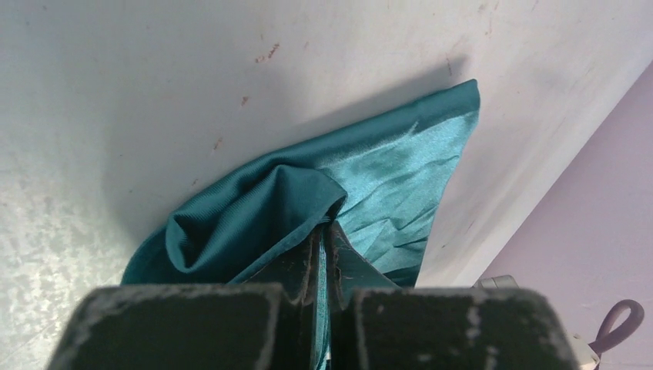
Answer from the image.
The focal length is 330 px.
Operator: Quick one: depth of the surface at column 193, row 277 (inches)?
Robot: 4.4 inches
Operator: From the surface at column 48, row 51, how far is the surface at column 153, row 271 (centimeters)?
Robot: 6.8 centimeters
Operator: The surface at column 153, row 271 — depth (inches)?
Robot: 4.2 inches
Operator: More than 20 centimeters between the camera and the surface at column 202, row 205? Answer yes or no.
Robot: No
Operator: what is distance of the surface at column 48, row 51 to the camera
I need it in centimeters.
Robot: 6.3 centimeters
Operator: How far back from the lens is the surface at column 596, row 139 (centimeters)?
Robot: 56.2 centimeters
